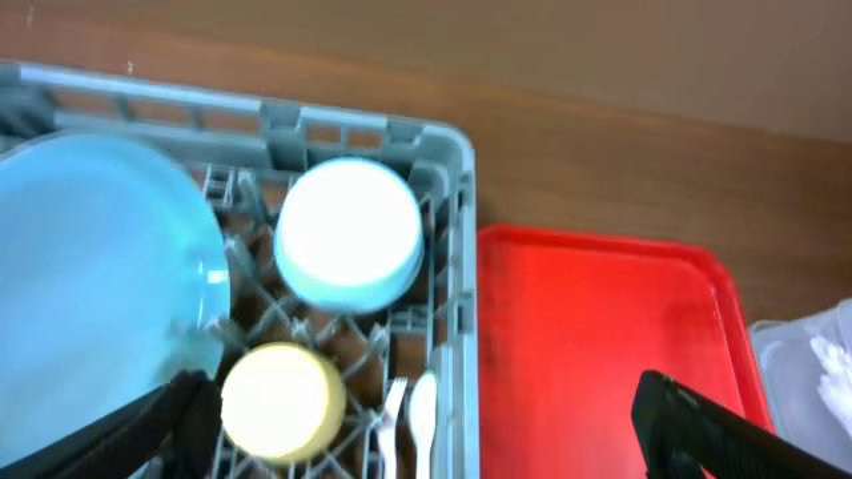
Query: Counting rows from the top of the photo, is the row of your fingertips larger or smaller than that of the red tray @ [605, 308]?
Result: The row number is larger for the fingertips.
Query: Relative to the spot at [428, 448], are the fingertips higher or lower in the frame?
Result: In the frame, the fingertips appear higher than the spot at [428, 448].
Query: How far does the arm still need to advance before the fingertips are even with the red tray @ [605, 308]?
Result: 27 centimetres from the fingertips.
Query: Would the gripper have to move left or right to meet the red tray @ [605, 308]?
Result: Right for the red tray @ [605, 308].
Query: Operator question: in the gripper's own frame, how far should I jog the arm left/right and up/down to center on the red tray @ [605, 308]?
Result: It's 17 centimetres right and 17 centimetres down in the gripper's frame.
